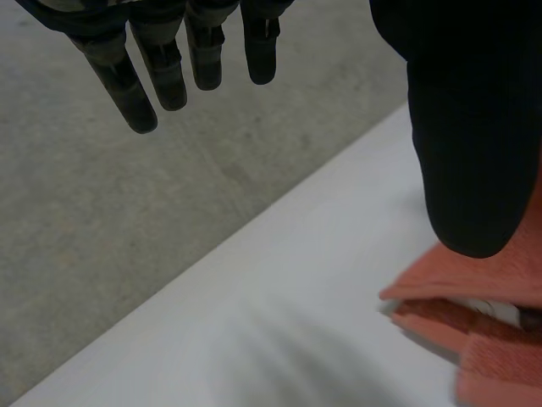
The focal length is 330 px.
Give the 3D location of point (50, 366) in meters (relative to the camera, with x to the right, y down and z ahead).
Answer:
(-0.379, 0.274, 0.563)

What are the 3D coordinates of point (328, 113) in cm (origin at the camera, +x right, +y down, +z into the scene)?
(13.2, -21.8, 77.7)

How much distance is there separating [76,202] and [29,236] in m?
0.089

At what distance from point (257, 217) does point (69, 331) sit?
0.398 m

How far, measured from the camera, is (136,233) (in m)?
0.612

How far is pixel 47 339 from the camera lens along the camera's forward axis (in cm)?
56.1

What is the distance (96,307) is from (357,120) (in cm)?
69.2

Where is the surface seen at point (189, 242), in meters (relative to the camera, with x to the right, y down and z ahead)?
(-0.162, 0.072, 0.654)

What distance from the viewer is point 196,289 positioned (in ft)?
1.781

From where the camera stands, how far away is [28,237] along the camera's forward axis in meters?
0.542

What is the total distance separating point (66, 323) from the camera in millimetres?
572

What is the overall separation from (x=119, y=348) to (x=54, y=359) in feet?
0.532

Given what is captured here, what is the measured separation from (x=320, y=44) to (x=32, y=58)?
0.564 m

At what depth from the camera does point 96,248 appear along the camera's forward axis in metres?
0.585

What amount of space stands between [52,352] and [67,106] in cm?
42.0

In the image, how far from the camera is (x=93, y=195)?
0.579m

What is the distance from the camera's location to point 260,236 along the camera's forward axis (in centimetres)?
59.6

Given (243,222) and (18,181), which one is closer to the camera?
(18,181)

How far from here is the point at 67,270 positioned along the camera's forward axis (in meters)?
0.568
